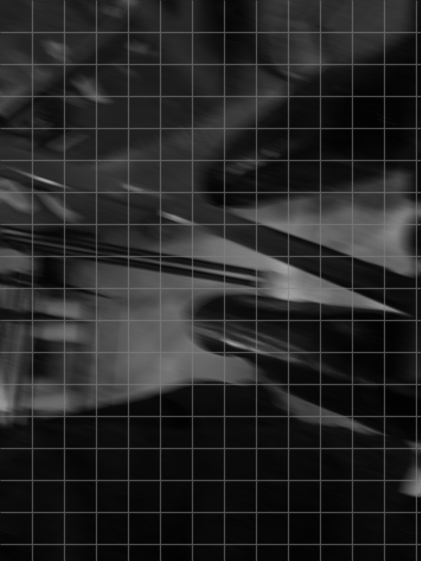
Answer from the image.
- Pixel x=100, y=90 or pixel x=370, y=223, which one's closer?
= pixel x=100, y=90
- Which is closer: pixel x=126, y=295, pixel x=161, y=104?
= pixel x=161, y=104
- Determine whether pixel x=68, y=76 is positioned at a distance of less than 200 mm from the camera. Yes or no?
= no
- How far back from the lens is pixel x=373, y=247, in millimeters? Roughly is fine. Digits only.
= 760
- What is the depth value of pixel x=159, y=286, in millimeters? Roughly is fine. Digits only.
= 1116
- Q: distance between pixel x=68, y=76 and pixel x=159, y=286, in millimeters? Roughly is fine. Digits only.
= 705
